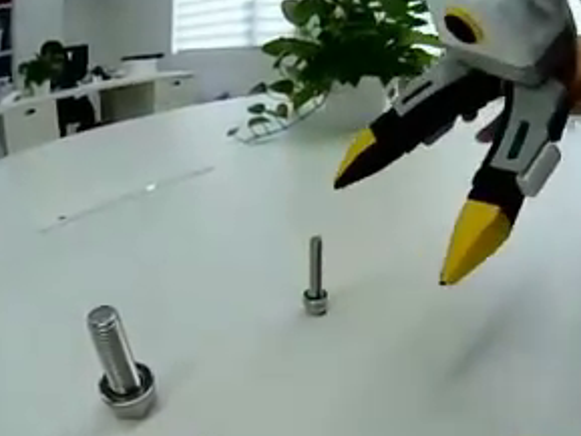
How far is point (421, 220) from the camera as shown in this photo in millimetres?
483

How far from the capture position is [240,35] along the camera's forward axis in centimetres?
346.0

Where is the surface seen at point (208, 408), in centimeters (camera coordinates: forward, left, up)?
(22.7, 5.1, -10.9)

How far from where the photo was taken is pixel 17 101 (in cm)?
259.8

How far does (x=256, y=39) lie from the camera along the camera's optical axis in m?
3.347

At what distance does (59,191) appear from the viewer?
23.99 inches

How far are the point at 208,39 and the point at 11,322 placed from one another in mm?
3920

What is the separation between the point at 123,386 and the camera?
0.214 meters

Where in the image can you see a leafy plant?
(356, 25)

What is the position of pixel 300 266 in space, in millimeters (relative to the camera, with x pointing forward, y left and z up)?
(382, -9, -43)

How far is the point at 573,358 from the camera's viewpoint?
0.248m

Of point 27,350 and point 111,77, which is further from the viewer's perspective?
point 111,77

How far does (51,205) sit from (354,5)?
0.717 metres

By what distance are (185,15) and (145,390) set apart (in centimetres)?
437.1

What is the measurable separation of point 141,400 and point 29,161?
0.830 meters

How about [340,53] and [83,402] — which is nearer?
[83,402]

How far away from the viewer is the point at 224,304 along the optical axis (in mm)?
328

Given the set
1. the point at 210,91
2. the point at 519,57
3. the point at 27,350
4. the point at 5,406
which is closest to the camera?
the point at 519,57
